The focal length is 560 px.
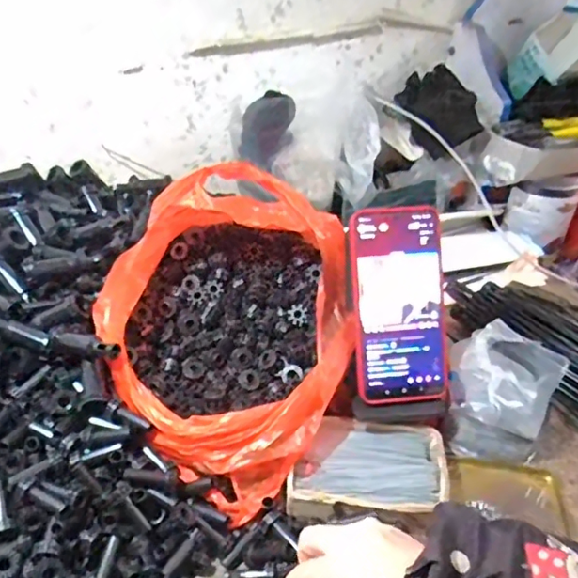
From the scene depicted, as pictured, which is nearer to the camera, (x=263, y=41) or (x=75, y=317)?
(x=75, y=317)

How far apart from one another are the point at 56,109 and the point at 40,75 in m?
0.037

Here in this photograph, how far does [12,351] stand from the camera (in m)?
0.474

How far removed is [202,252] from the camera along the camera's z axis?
0.568m

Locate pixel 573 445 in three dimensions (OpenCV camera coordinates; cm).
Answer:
(26.6, 14.6, 51.5)

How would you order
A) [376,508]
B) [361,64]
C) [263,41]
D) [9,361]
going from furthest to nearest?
[361,64] > [263,41] > [9,361] > [376,508]

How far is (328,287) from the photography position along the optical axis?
48.6 cm

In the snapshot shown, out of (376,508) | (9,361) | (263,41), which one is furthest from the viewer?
(263,41)

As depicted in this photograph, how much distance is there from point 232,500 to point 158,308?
0.191 metres

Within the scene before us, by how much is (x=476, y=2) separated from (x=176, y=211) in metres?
0.564

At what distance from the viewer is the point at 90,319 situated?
498mm

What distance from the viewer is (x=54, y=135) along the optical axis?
65.4 centimetres

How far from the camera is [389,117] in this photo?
844 millimetres

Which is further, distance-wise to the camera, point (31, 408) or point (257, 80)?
point (257, 80)

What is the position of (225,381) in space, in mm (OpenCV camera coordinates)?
(-56, 81, 485)

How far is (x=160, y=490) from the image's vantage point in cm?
42.2

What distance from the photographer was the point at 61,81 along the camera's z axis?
63.7cm

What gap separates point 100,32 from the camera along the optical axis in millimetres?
629

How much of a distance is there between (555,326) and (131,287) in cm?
45.6

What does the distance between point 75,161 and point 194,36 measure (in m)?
0.201

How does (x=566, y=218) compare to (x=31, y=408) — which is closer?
(x=31, y=408)

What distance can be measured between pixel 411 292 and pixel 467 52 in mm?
482

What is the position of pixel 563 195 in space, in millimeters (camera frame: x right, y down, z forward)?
(378, -129, 781)
